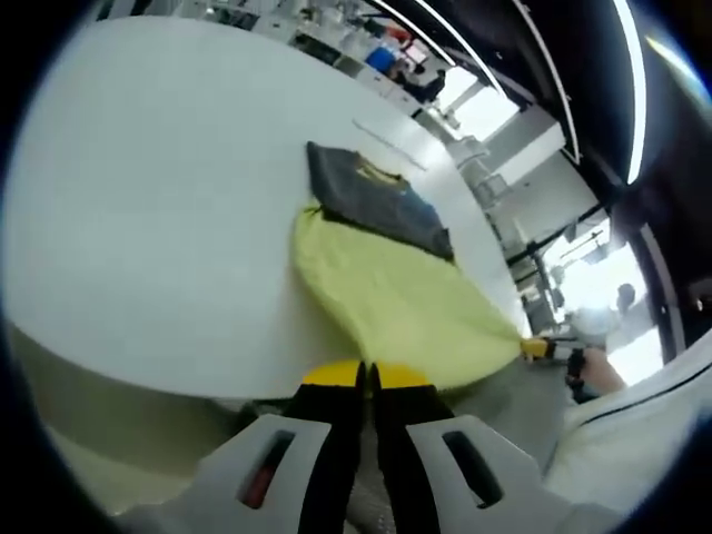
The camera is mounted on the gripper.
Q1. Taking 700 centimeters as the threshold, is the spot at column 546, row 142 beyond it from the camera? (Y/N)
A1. N

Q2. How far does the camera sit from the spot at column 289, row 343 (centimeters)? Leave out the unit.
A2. 19.1

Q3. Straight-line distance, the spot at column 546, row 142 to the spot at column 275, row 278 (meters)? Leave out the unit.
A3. 4.960

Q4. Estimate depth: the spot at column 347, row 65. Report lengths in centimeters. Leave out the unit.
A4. 206.2

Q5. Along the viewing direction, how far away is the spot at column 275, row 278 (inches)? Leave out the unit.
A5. 8.4

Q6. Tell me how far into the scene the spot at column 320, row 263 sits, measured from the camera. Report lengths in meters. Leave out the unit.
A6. 0.247

